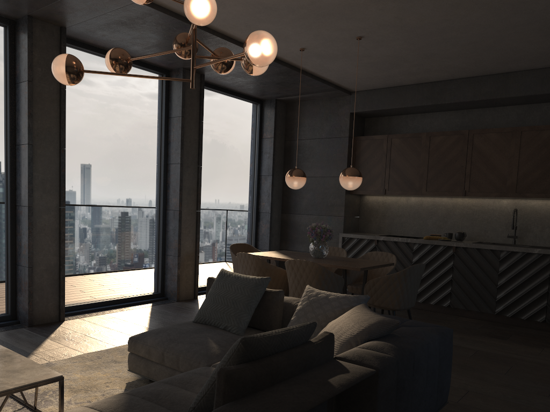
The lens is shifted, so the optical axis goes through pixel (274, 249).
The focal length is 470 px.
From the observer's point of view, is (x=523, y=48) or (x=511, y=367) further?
(x=523, y=48)

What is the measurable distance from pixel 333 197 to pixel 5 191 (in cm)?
442

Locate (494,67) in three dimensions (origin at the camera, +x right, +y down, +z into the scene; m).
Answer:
(2.58, -2.14, 5.58)

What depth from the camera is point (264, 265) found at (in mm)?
4652

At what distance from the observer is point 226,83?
22.0 ft

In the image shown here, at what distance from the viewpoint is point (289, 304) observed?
11.8 ft

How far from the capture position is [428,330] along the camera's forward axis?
116 inches

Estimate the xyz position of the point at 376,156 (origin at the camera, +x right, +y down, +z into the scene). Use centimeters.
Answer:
(150, -136, 699)

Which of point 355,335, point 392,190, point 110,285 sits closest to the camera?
point 355,335

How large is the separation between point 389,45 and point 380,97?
5.84ft

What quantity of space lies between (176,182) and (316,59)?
2.30m

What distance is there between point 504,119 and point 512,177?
2.90 ft

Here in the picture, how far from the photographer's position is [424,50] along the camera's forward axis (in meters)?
5.11

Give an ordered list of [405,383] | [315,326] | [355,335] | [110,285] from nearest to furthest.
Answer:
[315,326], [405,383], [355,335], [110,285]

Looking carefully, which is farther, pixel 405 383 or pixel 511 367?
pixel 511 367

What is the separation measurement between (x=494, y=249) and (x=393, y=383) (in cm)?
416

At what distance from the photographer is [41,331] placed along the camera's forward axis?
4597 mm

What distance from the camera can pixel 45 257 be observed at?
4841 mm

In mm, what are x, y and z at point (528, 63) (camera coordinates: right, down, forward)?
(2866, -2112, 5368)

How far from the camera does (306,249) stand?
766 centimetres

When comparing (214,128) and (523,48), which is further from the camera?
(214,128)

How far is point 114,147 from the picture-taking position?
5654 mm

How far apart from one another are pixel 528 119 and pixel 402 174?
1703mm
